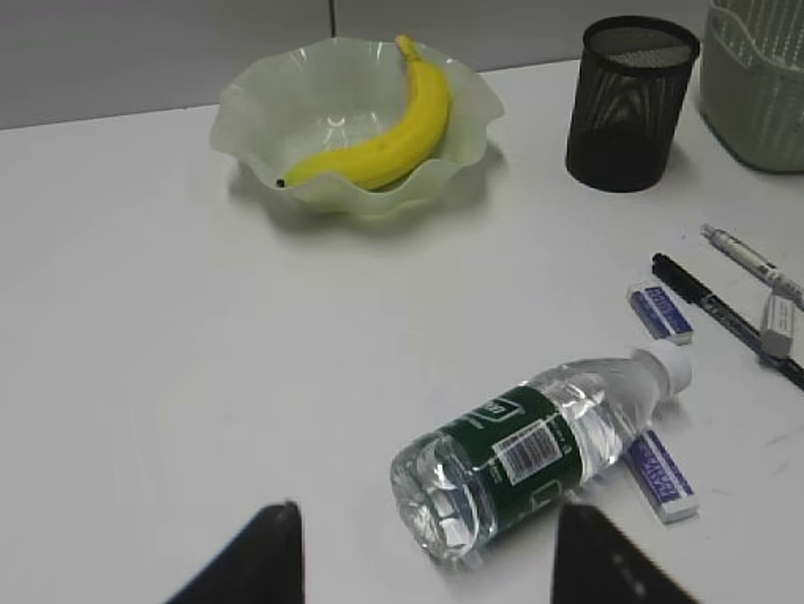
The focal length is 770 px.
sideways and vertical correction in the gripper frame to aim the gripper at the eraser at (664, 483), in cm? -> Right: 12.9 cm and down: 13.6 cm
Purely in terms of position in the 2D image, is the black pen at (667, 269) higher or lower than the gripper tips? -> Higher
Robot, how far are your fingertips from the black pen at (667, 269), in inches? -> 17.5 in
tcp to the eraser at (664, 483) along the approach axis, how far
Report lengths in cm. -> 25.3 cm
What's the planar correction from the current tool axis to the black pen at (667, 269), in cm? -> Right: 16.8 cm and down: 6.3 cm
